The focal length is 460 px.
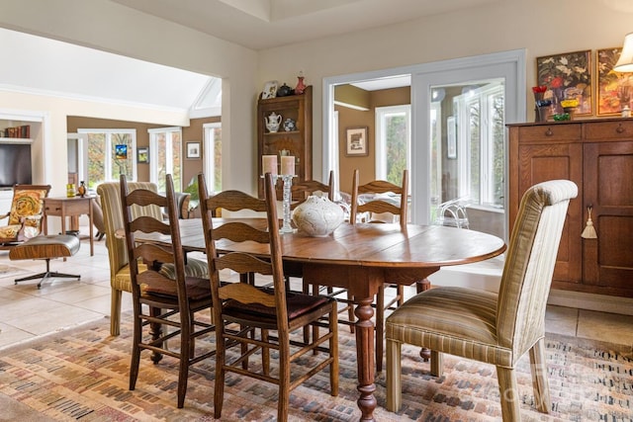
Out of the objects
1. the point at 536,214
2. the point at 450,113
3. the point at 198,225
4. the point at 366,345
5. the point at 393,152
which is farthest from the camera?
the point at 393,152

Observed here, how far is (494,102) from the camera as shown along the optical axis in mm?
4020

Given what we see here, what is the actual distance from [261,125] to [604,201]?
3.45 m

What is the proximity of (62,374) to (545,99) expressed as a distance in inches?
153

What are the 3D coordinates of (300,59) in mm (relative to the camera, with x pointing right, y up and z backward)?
(-179, 1662, -5027)

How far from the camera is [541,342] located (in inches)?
79.7

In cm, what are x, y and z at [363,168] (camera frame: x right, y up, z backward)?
(83, 76, -813)

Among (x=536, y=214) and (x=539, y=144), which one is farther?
(x=539, y=144)

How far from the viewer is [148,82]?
7977 mm

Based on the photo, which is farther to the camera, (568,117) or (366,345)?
(568,117)

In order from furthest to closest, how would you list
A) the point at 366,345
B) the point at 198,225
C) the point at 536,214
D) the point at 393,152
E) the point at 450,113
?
1. the point at 393,152
2. the point at 450,113
3. the point at 198,225
4. the point at 366,345
5. the point at 536,214

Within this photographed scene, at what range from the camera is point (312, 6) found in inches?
161

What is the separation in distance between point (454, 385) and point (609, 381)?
0.80 metres

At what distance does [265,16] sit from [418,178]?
6.91ft

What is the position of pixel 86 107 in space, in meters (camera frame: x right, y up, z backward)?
(-3.86, 1.74, -7.68)

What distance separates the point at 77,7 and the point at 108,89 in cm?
452

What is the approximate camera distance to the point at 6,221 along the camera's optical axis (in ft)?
23.5

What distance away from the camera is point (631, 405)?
208cm

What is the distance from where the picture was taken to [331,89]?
16.1 ft

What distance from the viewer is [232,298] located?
1.98 metres

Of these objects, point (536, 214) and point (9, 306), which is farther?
point (9, 306)

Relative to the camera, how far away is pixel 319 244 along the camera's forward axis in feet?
7.01

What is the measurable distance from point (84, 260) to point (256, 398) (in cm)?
474
